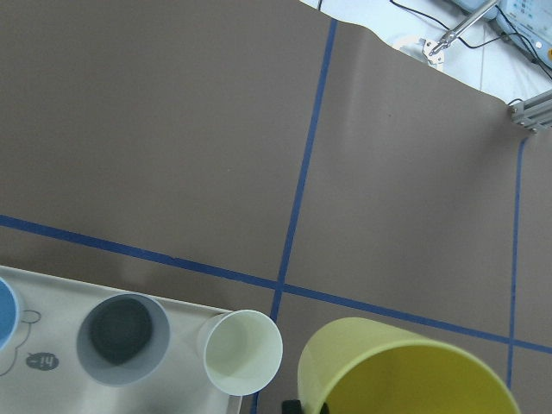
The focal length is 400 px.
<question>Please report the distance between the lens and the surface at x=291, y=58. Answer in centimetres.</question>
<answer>Somewhere near 55.0cm.</answer>
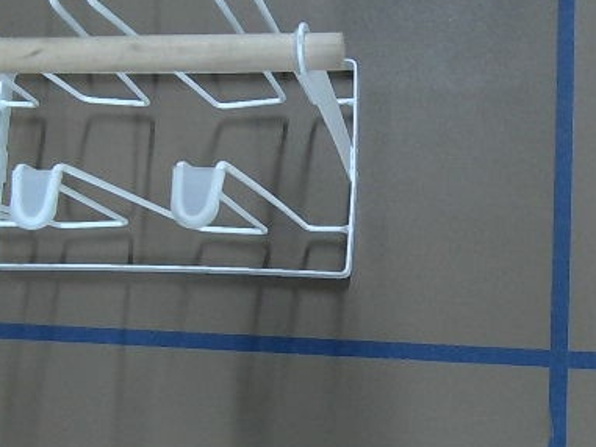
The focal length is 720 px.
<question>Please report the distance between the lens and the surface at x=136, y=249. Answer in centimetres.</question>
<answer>Somewhere near 45.2cm.</answer>
